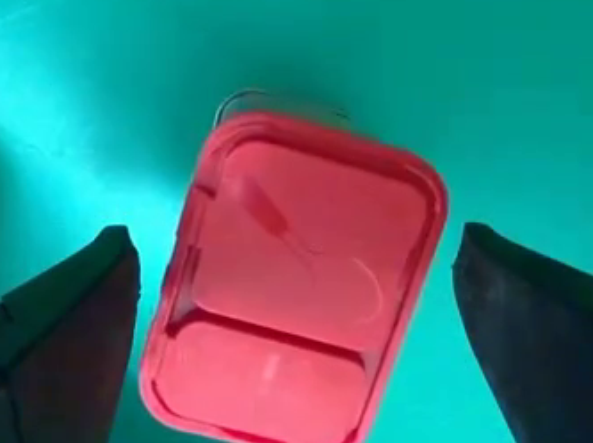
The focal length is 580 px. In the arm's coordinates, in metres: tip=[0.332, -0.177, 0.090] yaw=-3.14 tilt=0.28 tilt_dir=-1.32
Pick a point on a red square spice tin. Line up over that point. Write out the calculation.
Red square spice tin: pixel (291, 283)
Where the gripper would land: (295, 259)
Offset right in the image ~ -0.001 m
Offset up in the image ~ -0.004 m
Image right, in the arm's axes = (cos(yaw), sin(yaw)) = (cos(-3.14), sin(-3.14)) = (-1.000, -0.002)
Image up, in the arm's axes = (-sin(yaw), cos(yaw)) = (0.002, -1.000)
Move = offset right * image right + offset up * image up = -0.001 * (-1.000, -0.002) + (-0.004) * (0.002, -1.000) = (0.001, 0.004) m
New position = tip + move = (0.332, -0.177) + (0.001, 0.004) = (0.333, -0.173) m
Distance to move = sqrt(0.001**2 + 0.004**2) = 0.004 m
Lined up to begin with (within 0.02 m)? 0.004 < 0.02, so yes
